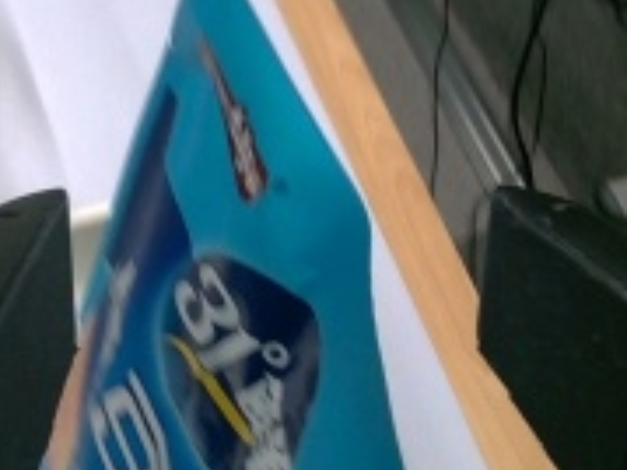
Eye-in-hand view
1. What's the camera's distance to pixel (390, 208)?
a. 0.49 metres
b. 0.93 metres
a. 0.49 metres
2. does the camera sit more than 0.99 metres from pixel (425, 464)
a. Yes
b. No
b. No
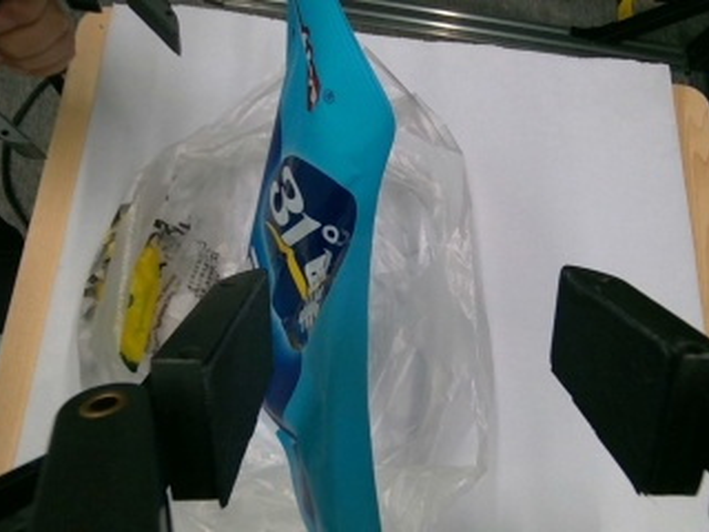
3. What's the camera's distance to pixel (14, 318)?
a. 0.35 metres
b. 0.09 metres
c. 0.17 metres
a. 0.35 metres
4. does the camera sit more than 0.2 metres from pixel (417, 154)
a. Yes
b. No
a. Yes
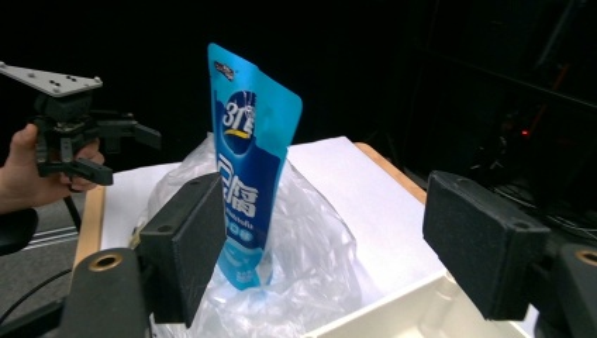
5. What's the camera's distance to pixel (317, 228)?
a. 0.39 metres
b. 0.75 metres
a. 0.39 metres
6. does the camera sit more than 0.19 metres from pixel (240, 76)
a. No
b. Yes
b. Yes
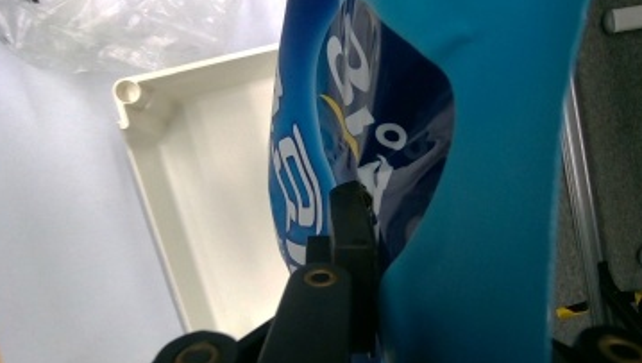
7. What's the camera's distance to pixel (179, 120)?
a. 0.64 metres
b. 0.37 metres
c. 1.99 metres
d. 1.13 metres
b. 0.37 metres
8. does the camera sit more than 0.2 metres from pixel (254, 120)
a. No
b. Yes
b. Yes
